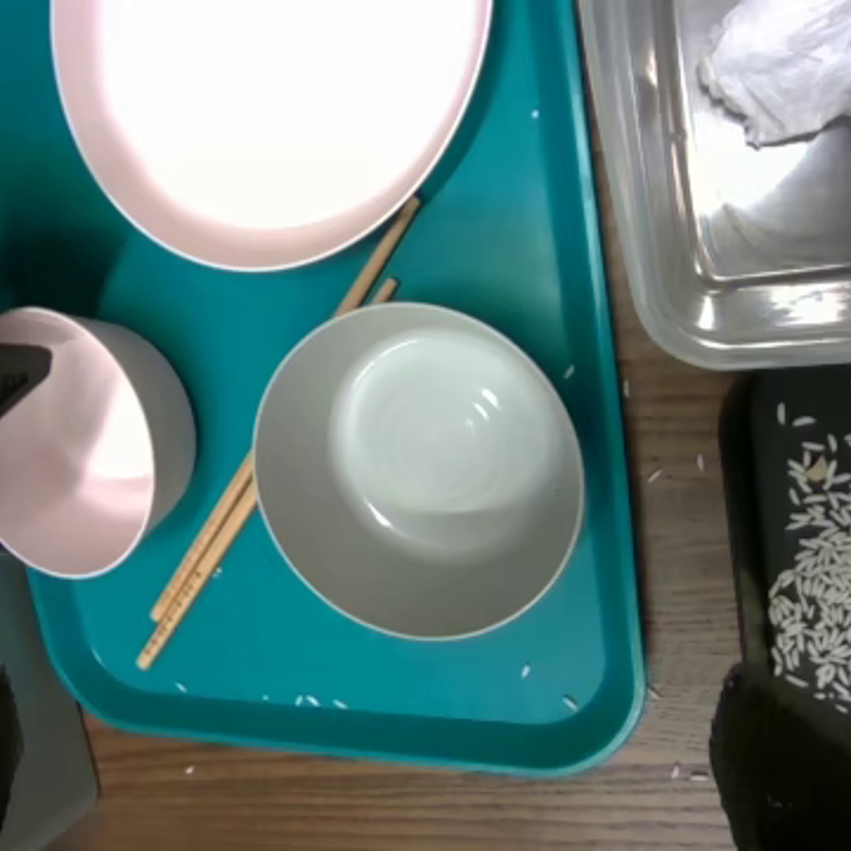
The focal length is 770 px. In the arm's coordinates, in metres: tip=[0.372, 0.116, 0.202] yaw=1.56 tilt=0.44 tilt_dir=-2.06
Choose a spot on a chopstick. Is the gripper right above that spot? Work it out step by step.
Chopstick: pixel (218, 528)
Spot straight below the gripper: (564, 423)
Error right in the picture: about -0.157 m
Error up in the picture: about -0.074 m
Picture right, in the arm's axes = (cos(yaw), sin(yaw)) = (cos(1.56), sin(1.56)) = (0.011, 1.000)
Picture up, in the arm's axes = (-sin(yaw), cos(yaw)) = (-1.000, 0.011)
Move = error right * picture right + error up * picture up = -0.157 * (0.011, 1.000) + (-0.074) * (-1.000, 0.011) = (0.072, -0.158) m
Goal = tip + move = (0.372, 0.116) + (0.072, -0.158) = (0.444, -0.042) m
Distance to move = sqrt(0.072^2 + (-0.158)^2) = 0.174 m
Lined up (within 0.02 m)? 0.174 >= 0.02, so no
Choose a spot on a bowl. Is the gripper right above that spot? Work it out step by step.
Bowl: pixel (76, 469)
Spot straight below the gripper: (564, 423)
Error right in the picture: about -0.237 m
Error up in the picture: about -0.055 m
Picture right, in the arm's axes = (cos(yaw), sin(yaw)) = (cos(1.56), sin(1.56)) = (0.011, 1.000)
Picture up, in the arm's axes = (-sin(yaw), cos(yaw)) = (-1.000, 0.011)
Move = error right * picture right + error up * picture up = -0.237 * (0.011, 1.000) + (-0.055) * (-1.000, 0.011) = (0.052, -0.238) m
Goal = tip + move = (0.372, 0.116) + (0.052, -0.238) = (0.424, -0.122) m
Distance to move = sqrt(0.052^2 + (-0.238)^2) = 0.244 m
Lined up (within 0.02 m)? 0.244 >= 0.02, so no
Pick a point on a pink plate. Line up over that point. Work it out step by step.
Pink plate: pixel (265, 109)
Spot straight below the gripper: (564, 423)
Error right in the picture: about -0.129 m
Error up in the picture: about 0.107 m
Picture right, in the arm's axes = (cos(yaw), sin(yaw)) = (cos(1.56), sin(1.56)) = (0.011, 1.000)
Picture up, in the arm's axes = (-sin(yaw), cos(yaw)) = (-1.000, 0.011)
Move = error right * picture right + error up * picture up = -0.129 * (0.011, 1.000) + 0.107 * (-1.000, 0.011) = (-0.108, -0.128) m
Goal = tip + move = (0.372, 0.116) + (-0.108, -0.128) = (0.264, -0.012) m
Distance to move = sqrt((-0.108)^2 + (-0.128)^2) = 0.167 m
Already lined up (within 0.02 m)? 0.167 >= 0.02, so no
